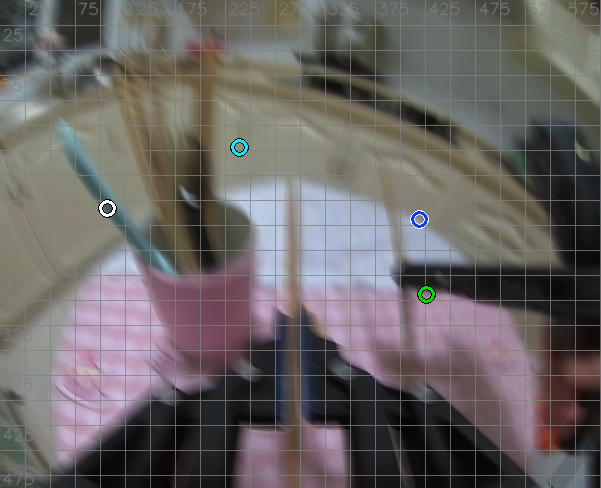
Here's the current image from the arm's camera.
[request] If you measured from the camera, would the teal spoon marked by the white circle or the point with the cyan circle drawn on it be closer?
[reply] The closer one is the teal spoon marked by the white circle.
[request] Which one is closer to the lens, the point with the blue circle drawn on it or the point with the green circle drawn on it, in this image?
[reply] The point with the green circle drawn on it, it seems.
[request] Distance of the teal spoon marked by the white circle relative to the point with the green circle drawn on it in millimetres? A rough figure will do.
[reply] About 331 mm apart.
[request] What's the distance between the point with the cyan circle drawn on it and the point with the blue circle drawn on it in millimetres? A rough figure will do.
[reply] Roughly 773 mm.
